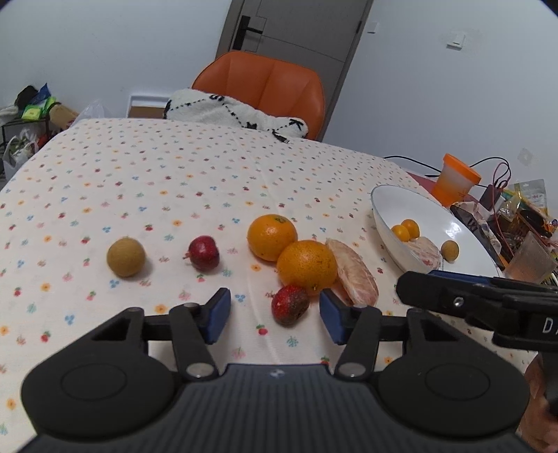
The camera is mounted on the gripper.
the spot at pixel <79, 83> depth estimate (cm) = 106.3
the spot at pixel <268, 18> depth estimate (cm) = 118.4
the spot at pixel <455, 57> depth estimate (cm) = 75.7
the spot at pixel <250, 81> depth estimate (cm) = 82.5
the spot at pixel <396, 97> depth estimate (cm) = 115.3
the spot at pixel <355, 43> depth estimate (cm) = 138.2
